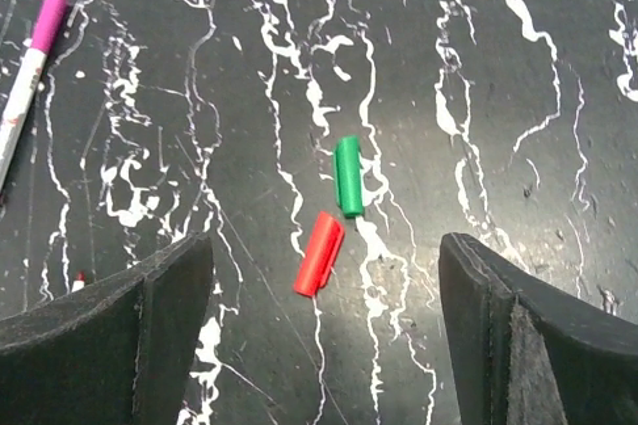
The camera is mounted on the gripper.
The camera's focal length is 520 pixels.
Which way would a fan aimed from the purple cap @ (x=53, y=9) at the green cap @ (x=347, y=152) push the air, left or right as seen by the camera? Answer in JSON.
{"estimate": "right"}

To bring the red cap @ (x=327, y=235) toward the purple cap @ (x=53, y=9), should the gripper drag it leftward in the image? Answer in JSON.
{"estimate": "yes"}

